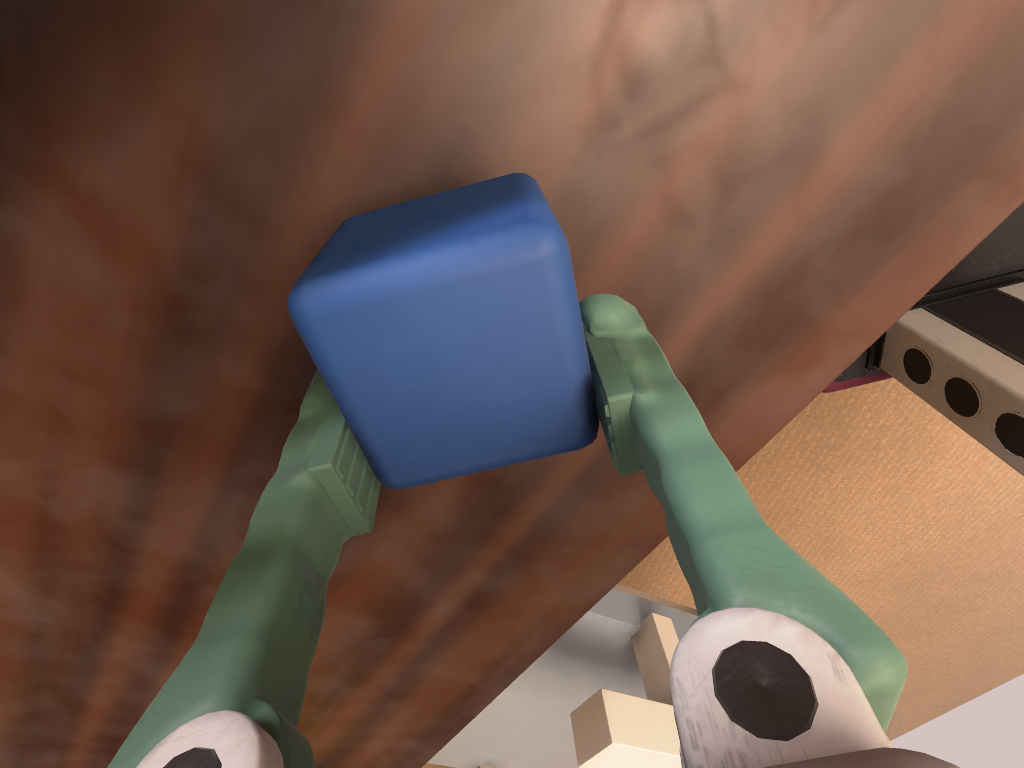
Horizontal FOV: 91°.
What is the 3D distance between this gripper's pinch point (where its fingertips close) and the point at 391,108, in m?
0.086

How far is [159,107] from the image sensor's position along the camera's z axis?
14.5 centimetres

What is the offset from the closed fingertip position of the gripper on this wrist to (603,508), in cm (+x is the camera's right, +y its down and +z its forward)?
(5.5, 6.4, 11.5)

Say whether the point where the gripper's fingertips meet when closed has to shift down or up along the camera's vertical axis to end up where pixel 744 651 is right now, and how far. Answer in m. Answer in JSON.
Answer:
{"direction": "down", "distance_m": 0.030}

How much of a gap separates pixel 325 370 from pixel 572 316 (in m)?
0.050

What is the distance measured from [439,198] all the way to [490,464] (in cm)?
6.5

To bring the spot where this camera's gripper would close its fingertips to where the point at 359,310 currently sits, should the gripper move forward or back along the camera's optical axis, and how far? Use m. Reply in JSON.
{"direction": "back", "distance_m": 0.044}

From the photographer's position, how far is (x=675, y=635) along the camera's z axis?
0.765 meters

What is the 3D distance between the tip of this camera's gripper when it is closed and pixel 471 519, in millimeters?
132

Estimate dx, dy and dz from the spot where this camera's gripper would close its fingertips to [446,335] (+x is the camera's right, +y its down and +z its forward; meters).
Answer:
(-0.004, -0.008, -0.040)

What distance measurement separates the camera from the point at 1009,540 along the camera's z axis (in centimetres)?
154.5

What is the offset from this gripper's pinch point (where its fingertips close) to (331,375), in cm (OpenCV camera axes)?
(-2.7, 0.0, -3.6)

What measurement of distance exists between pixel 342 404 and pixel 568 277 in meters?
0.053

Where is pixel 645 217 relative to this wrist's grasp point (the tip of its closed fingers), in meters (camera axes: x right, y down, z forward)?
(0.055, -0.056, 0.037)

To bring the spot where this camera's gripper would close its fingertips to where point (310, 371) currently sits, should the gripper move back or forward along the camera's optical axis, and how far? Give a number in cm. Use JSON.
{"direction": "forward", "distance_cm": 6.1}

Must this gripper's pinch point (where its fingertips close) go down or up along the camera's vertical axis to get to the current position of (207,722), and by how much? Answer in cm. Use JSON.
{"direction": "down", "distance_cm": 4.3}

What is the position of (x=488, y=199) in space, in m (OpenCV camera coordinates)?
(-0.005, -0.040, 0.110)

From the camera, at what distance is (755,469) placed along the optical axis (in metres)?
1.301

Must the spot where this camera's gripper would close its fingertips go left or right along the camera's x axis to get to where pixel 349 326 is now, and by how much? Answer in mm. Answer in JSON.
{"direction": "left", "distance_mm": 21}

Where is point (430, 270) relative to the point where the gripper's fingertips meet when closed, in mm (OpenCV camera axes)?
(-6, -19, -46)
